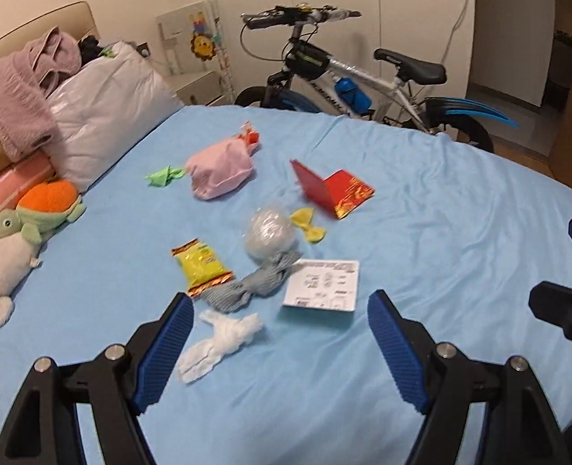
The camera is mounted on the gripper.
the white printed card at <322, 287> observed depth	346 millimetres
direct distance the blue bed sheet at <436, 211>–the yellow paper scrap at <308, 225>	219 millimetres
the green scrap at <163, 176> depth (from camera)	547 millimetres
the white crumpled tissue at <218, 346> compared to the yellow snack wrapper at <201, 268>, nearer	The white crumpled tissue
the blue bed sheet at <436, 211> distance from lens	414 millimetres
